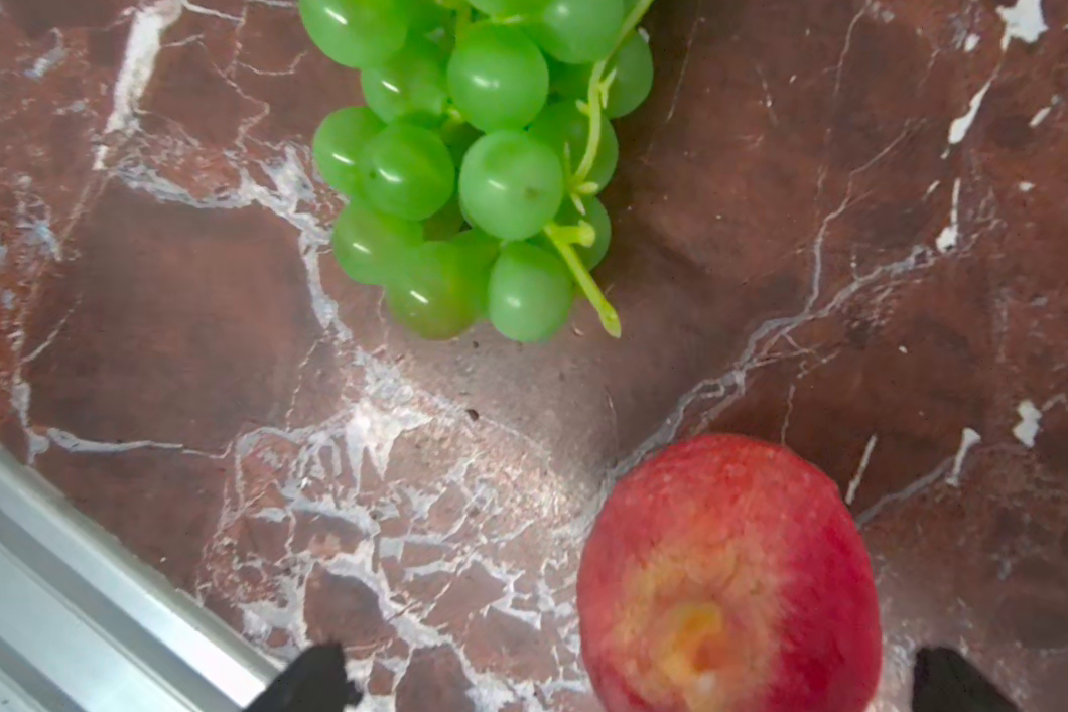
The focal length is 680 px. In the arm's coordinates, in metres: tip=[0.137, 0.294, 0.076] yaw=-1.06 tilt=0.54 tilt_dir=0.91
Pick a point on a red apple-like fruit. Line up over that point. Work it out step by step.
Red apple-like fruit: pixel (728, 613)
Going straight down, the gripper lands at: (634, 625)
Offset right in the picture ~ 0.014 m
Offset up in the picture ~ 0.003 m
Picture right, in the arm's axes = (cos(yaw), sin(yaw)) = (cos(-1.06), sin(-1.06)) = (0.489, -0.872)
Picture up, in the arm's axes = (-sin(yaw), cos(yaw)) = (0.872, 0.489)
Move = offset right * picture right + offset up * picture up = 0.014 * (0.489, -0.872) + 0.003 * (0.872, 0.489) = (0.009, -0.011) m
Goal = tip + move = (0.137, 0.294) + (0.009, -0.011) = (0.146, 0.283) m
Distance to move = sqrt(0.009**2 + (-0.011)**2) = 0.014 m
Lined up before the move (within 0.02 m)? 0.014 < 0.02, so yes
